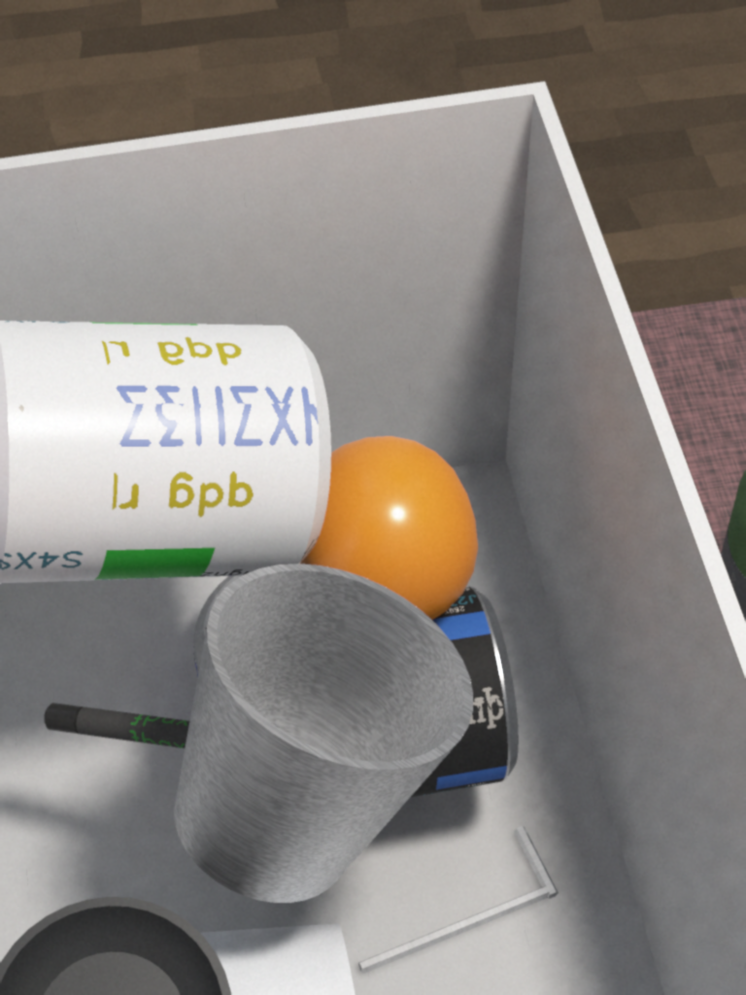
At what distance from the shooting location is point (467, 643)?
637mm

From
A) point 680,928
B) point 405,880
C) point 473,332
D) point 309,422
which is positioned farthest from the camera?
point 473,332

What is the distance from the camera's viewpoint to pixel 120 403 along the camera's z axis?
553 mm

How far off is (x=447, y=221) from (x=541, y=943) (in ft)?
0.914

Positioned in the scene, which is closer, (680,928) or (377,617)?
(377,617)

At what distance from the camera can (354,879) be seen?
69.5cm

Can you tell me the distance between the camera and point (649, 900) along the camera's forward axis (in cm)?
66.6

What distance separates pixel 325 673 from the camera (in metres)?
0.586

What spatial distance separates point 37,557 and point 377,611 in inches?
4.31

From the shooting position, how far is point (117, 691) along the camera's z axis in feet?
2.448

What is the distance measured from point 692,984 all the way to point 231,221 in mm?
321

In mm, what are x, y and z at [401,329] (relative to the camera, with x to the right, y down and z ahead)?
(12, -69, 729)

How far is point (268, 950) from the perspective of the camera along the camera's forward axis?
1.978 ft

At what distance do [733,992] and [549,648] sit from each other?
215 mm

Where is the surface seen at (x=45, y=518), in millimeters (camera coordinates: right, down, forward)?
(-101, 6, 549)

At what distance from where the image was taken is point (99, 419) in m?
0.550

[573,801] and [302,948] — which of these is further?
[573,801]

